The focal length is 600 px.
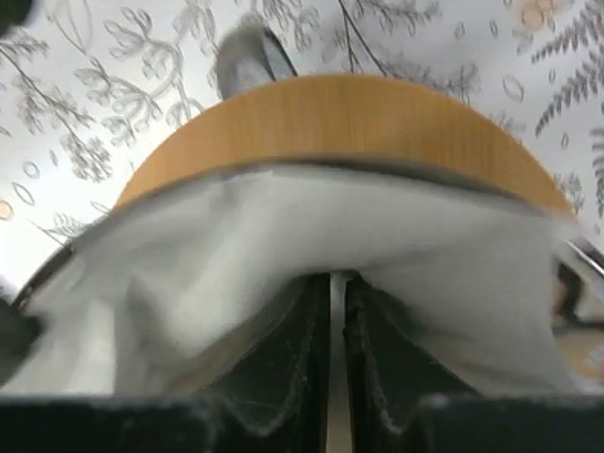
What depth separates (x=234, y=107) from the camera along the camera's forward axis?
0.132 metres

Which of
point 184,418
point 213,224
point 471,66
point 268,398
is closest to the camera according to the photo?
point 184,418

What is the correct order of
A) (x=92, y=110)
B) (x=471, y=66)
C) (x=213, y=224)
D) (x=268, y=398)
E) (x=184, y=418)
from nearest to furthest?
(x=184, y=418), (x=268, y=398), (x=213, y=224), (x=471, y=66), (x=92, y=110)

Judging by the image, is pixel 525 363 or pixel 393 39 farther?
pixel 393 39

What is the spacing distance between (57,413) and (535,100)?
0.742 feet

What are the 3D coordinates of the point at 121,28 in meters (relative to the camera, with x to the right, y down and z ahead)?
(-0.070, -0.077, 0.236)

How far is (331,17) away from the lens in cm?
22.7

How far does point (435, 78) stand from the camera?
228mm

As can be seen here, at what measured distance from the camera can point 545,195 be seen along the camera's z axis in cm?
13.3

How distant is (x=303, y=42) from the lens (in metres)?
0.230

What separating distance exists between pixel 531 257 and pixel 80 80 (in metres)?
0.192

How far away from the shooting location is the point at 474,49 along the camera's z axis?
0.224m

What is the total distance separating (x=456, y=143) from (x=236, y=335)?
0.065 m

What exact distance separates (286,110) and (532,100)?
136 millimetres

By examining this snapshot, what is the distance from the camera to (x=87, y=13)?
0.236m

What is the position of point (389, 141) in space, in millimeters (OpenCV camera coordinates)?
(19, -18, 127)

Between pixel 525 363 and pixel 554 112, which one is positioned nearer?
pixel 525 363

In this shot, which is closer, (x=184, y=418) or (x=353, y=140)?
(x=184, y=418)

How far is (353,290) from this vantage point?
132mm

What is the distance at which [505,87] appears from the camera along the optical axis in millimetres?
226

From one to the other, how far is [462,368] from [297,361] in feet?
0.185

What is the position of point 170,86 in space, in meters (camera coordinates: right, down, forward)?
(-0.052, -0.055, 0.240)

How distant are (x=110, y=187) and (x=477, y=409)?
23.9cm
